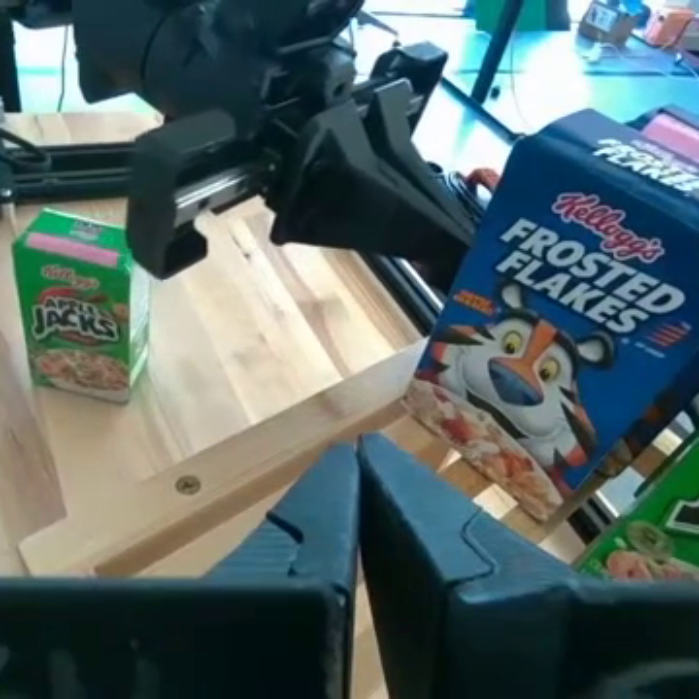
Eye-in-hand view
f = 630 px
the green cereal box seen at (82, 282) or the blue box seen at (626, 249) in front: the blue box
